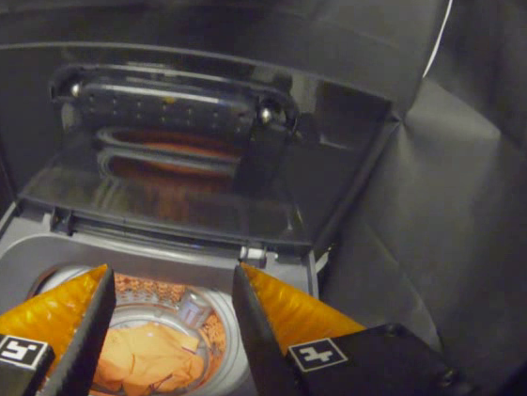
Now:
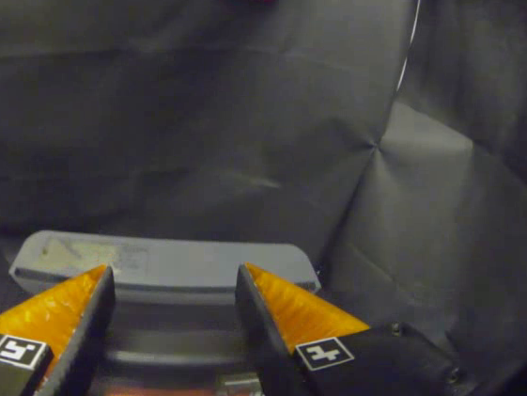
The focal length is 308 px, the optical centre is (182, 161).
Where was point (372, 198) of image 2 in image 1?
[391, 174]
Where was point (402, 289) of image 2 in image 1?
[406, 275]
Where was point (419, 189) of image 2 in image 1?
[438, 172]
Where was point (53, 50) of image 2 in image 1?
[82, 4]
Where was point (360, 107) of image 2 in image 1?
[387, 79]
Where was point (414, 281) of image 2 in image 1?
[419, 269]
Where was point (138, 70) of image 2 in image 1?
[164, 25]
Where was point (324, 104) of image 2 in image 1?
[351, 72]
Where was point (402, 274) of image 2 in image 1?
[408, 259]
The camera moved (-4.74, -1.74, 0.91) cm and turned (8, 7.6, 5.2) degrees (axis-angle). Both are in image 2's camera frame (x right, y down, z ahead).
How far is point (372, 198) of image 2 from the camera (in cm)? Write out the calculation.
In image 1: (391, 174)
Lens distortion: too large to triangulate
Depth ~ 58.9 cm
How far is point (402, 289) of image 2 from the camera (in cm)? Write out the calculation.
In image 1: (406, 275)
Lens distortion: too large to triangulate
Depth ~ 46.7 cm
